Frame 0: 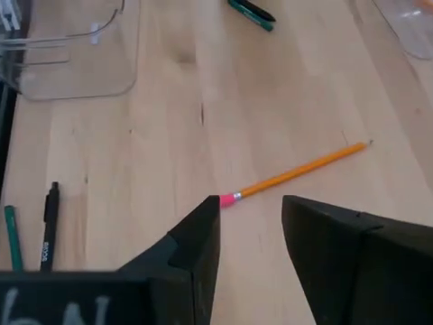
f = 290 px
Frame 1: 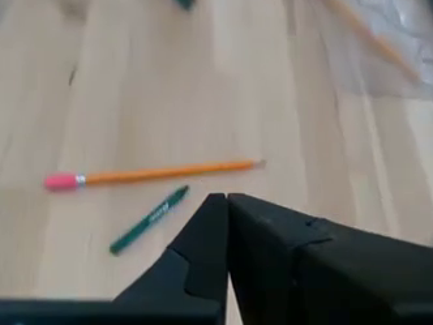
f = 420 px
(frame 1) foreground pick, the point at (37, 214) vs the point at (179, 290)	point at (179, 290)
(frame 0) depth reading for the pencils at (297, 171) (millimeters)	324
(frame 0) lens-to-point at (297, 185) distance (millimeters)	323
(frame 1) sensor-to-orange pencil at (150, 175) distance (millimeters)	372
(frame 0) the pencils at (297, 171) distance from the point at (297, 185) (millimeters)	15
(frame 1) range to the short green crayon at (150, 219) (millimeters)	356
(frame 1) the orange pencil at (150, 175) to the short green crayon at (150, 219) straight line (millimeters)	41
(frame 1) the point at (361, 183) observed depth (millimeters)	446
